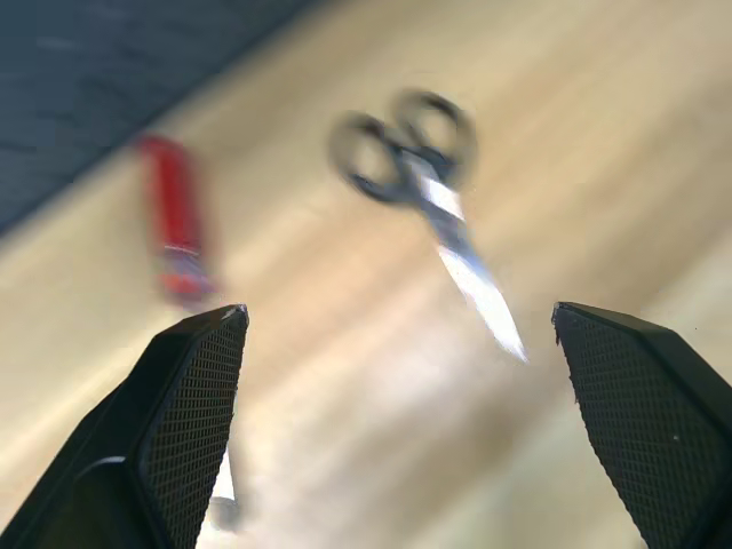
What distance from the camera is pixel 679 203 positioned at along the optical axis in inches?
8.05

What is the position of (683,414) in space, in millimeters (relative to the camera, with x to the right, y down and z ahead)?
(45, 20, 64)

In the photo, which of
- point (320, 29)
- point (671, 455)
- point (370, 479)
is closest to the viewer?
point (671, 455)

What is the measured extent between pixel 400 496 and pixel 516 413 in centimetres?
5.9

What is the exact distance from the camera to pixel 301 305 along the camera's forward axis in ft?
0.699

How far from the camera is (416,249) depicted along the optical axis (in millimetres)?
214

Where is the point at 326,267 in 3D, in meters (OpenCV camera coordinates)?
(-0.019, -0.004, 0.217)

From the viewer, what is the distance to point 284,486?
0.190 m

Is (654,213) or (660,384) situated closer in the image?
(660,384)

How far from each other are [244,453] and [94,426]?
0.147m

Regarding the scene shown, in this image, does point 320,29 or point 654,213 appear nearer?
point 654,213

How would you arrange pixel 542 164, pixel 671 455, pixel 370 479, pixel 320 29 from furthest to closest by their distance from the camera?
pixel 320 29, pixel 542 164, pixel 370 479, pixel 671 455

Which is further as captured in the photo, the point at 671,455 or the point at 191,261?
the point at 191,261

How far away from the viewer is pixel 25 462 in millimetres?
207

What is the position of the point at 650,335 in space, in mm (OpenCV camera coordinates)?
(48, 10, 76)

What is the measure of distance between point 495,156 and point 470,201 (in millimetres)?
28

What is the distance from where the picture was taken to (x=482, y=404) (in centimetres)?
19.0

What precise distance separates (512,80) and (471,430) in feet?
0.582

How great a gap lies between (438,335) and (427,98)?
0.414 feet

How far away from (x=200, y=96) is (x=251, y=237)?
0.091 meters

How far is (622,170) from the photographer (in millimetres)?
213

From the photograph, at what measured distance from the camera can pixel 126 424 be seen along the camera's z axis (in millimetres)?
61

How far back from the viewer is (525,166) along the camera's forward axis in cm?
22.0
